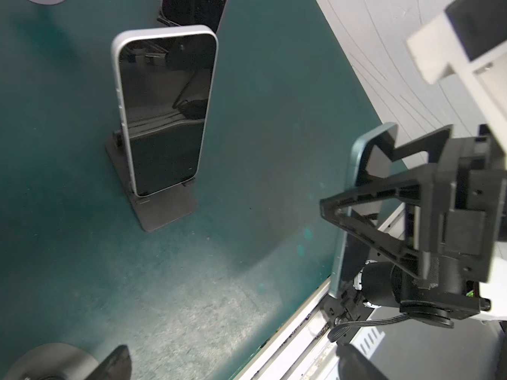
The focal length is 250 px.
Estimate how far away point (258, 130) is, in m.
0.389
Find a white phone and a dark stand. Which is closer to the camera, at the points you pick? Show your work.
White phone: pixel (163, 60), depth: about 16.4 cm
Dark stand: pixel (166, 206), depth: about 30.4 cm
Compare the depths: 16.4 < 30.4
Closer: white phone
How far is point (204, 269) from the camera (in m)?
0.316
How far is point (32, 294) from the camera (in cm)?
24.3
